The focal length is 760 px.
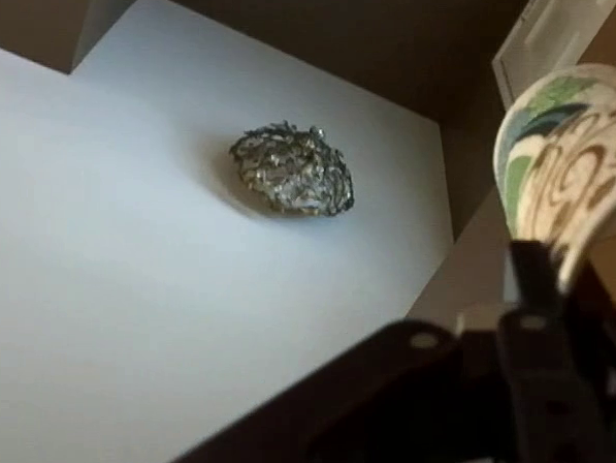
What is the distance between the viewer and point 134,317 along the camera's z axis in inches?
63.36

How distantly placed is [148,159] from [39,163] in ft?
0.87

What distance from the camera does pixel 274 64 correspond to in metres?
2.70

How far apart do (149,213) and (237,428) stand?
5.961ft

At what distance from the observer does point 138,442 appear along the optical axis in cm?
139.0

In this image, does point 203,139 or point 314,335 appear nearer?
point 314,335

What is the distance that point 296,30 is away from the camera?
2779mm

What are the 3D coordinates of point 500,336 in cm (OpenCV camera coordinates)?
(3.2, 1.7, 12.2)

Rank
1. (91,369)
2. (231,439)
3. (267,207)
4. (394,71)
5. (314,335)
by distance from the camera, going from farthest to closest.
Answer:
(394,71), (267,207), (314,335), (91,369), (231,439)

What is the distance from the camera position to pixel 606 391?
0.12 metres

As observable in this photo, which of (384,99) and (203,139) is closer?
(203,139)

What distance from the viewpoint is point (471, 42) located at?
2713 millimetres

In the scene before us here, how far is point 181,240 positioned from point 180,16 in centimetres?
124.5

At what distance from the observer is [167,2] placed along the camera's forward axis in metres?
2.81

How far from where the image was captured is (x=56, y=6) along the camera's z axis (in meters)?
2.47

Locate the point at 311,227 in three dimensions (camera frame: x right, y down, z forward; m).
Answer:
(0.011, -0.010, 2.029)

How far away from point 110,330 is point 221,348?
22.0 cm
